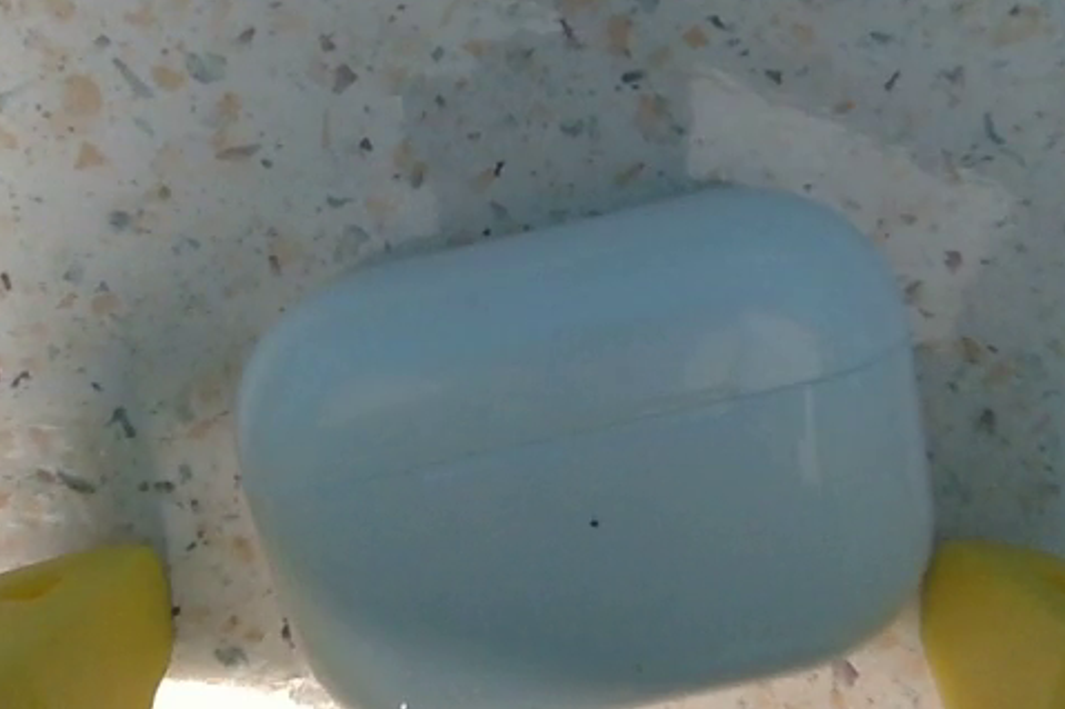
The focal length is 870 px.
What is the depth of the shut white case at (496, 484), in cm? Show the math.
Physical size ~ 6.1 cm
Endpoints: (261, 535), (918, 395)
Size in the image = sqrt((918 - 261)**2 + (535 - 395)**2) = 672 px
Depth = focal length * physical size / size in the image = 870 * 6.1 / 672 = 7.9 cm
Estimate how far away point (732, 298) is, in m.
0.074
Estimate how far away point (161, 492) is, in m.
0.093
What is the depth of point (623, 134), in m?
0.087
